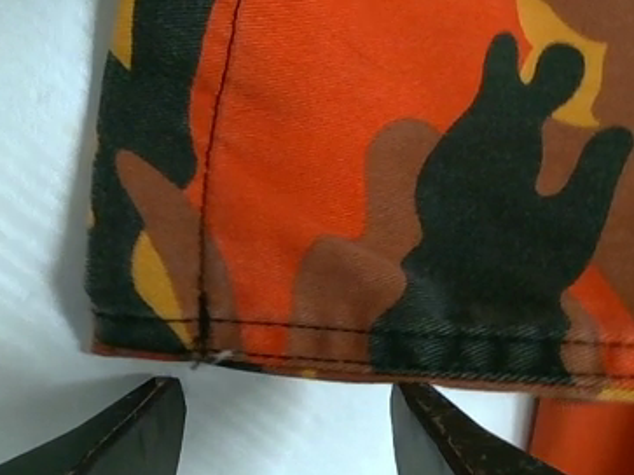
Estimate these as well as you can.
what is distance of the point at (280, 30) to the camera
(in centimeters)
14.5 cm
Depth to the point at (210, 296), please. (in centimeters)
13.9 cm
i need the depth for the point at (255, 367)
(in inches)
5.6 in
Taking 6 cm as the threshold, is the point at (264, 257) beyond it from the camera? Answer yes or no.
Yes
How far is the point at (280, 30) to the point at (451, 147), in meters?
0.046 m
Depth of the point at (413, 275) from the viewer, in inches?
5.8 in
